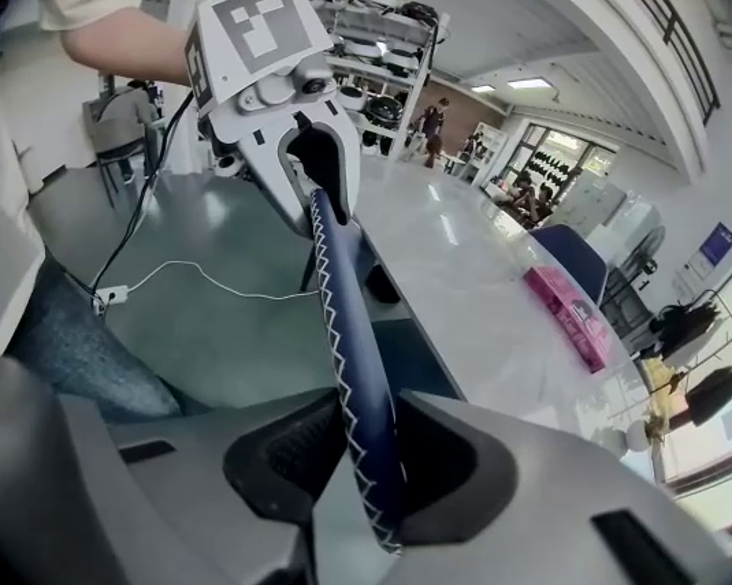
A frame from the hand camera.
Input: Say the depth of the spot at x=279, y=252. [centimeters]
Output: It's roughly 134.8 cm from the lens.
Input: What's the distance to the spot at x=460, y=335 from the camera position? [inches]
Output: About 9.0 in from the camera.
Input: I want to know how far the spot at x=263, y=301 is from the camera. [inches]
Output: About 42.6 in.
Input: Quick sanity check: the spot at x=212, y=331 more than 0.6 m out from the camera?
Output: Yes.
